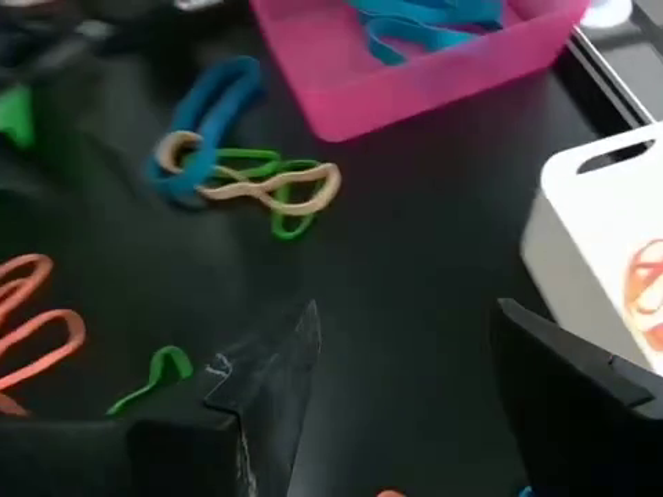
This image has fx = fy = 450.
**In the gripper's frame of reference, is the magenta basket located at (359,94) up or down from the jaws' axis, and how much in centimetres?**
Up 4.3 cm.

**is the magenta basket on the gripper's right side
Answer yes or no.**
No.

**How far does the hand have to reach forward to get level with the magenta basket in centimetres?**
25.4 cm.

